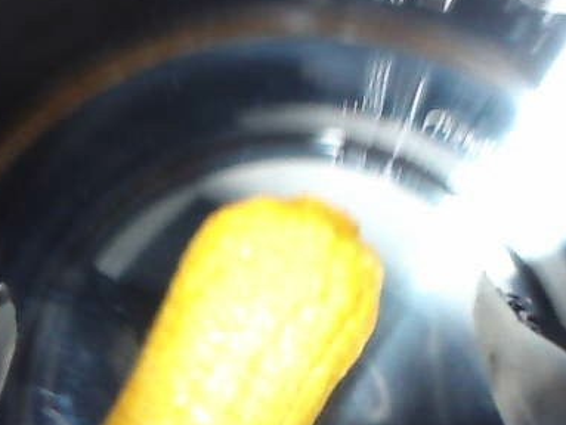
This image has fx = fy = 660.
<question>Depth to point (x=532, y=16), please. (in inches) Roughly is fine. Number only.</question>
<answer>6</answer>
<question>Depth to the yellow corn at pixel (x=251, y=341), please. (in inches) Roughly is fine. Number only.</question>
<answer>5</answer>
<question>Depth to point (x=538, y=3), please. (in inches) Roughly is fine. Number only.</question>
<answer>6</answer>
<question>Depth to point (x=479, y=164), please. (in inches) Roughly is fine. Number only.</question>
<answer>7</answer>
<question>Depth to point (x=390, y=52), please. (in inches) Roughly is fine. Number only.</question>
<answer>7</answer>
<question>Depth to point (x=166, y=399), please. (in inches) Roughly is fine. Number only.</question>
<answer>5</answer>
